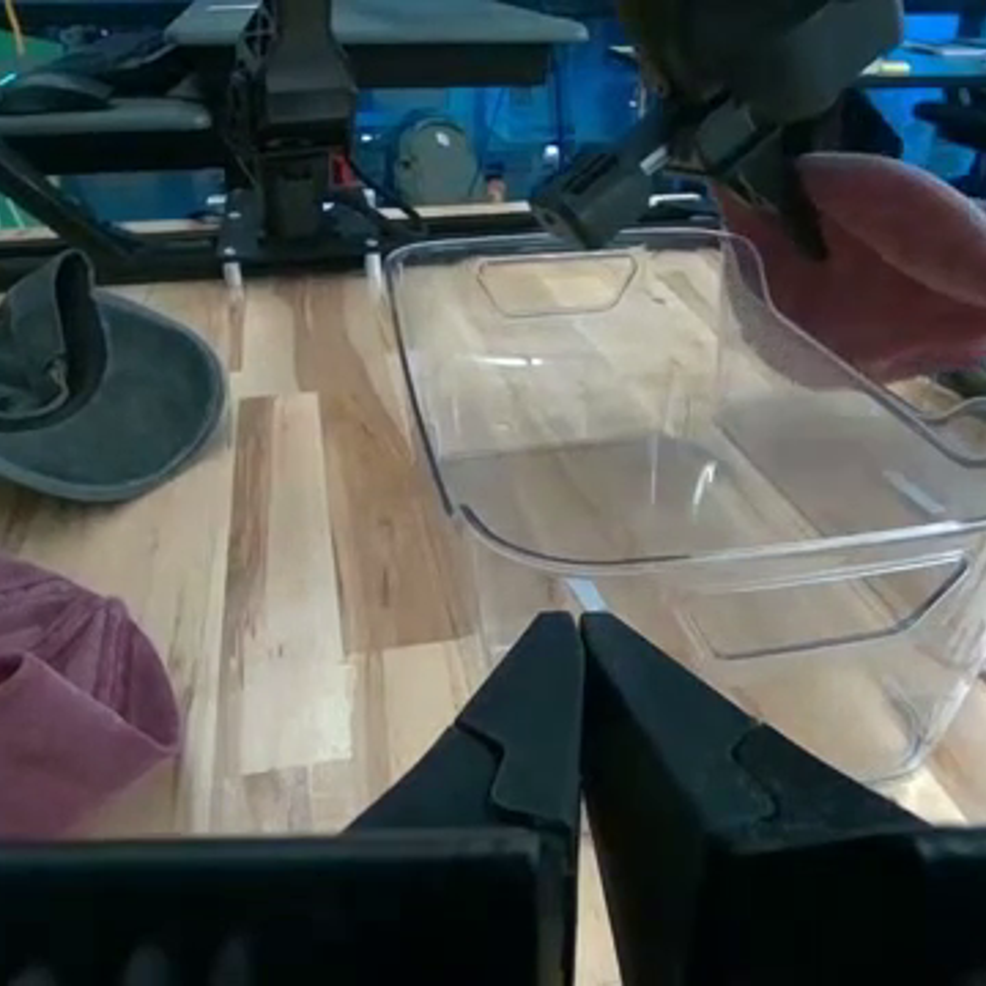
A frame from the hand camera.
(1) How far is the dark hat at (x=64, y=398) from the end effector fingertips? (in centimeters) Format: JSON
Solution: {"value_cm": 43.7}
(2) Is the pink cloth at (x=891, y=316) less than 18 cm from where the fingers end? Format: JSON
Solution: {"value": false}
